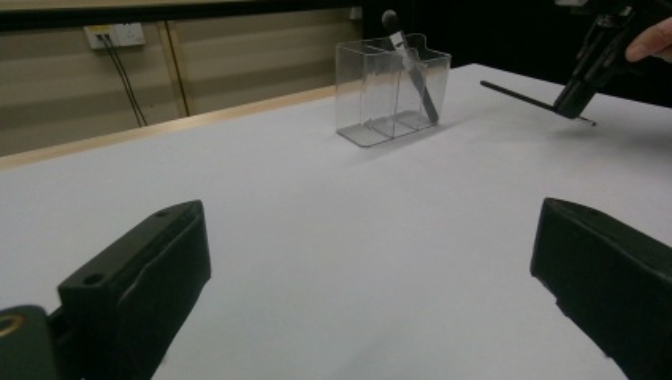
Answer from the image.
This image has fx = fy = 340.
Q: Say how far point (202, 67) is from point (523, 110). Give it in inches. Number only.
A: 50.9
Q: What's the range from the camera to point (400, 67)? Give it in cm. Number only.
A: 35.0
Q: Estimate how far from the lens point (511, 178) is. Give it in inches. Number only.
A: 13.0
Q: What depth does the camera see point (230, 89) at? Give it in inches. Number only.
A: 59.9
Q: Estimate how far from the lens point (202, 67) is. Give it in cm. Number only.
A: 140.7
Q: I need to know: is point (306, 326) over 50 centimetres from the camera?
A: Nope.
